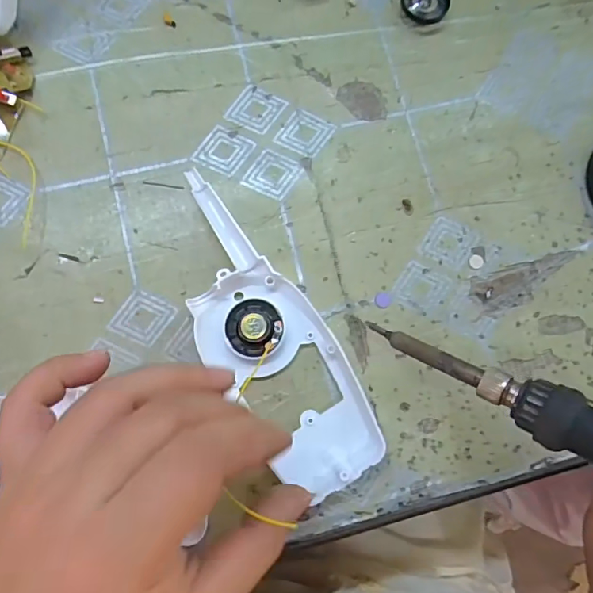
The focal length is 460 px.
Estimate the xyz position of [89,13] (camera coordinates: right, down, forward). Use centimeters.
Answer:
(-11.8, -16.1, 25.9)

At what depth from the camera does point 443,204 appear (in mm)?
250

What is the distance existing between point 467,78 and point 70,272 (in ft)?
0.802

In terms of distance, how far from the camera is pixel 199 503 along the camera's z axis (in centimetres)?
12.4

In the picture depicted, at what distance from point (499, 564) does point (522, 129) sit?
335mm

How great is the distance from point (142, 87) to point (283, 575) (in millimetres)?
318

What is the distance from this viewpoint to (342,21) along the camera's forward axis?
0.268m

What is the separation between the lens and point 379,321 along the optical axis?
9.38 inches

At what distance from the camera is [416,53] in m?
0.266

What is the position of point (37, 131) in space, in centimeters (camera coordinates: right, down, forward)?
(-13.9, -8.8, 24.4)

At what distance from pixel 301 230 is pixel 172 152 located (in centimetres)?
8.2

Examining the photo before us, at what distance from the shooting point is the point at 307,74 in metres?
0.259

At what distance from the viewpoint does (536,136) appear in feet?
0.859

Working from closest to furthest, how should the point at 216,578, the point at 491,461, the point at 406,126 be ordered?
1. the point at 216,578
2. the point at 491,461
3. the point at 406,126

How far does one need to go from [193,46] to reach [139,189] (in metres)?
0.090

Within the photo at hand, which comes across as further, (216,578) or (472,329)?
(472,329)

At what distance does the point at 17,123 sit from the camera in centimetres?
24.3

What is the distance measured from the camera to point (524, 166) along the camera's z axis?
0.257 m

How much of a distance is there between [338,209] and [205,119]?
0.089 metres

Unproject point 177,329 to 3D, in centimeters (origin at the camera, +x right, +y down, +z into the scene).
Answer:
(-6.0, 1.7, 23.2)

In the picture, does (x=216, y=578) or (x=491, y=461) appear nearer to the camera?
(x=216, y=578)

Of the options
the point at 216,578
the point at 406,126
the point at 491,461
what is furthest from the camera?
the point at 406,126
